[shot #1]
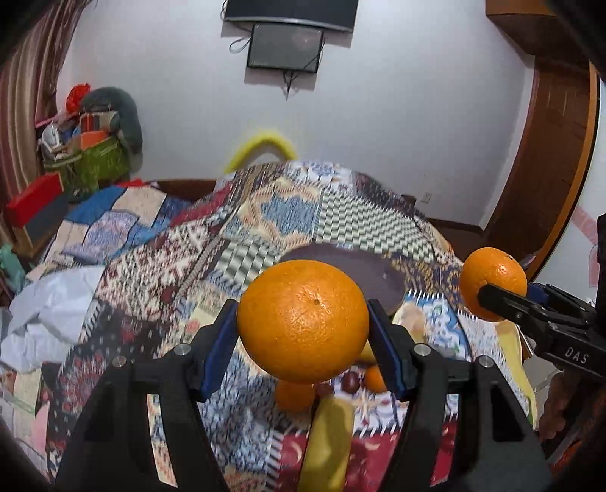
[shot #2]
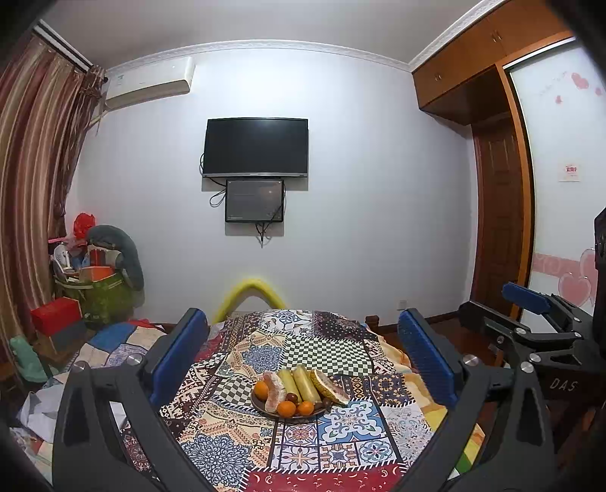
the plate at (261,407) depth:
15.8 inches.
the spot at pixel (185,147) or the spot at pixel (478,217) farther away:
The spot at pixel (478,217).
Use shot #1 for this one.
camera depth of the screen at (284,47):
35.9 inches.
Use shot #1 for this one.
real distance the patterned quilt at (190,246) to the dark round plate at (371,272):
11.3 inches.
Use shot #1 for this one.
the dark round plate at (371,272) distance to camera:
14.3 inches.
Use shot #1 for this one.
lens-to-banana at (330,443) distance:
5.3 inches.
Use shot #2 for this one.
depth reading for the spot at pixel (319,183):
63.9 inches.
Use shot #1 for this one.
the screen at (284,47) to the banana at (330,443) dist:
56.7 inches.
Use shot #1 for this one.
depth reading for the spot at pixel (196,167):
53.1 inches.
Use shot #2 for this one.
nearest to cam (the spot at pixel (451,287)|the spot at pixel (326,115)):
The spot at pixel (326,115).
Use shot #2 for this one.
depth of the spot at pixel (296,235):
64.5 inches.
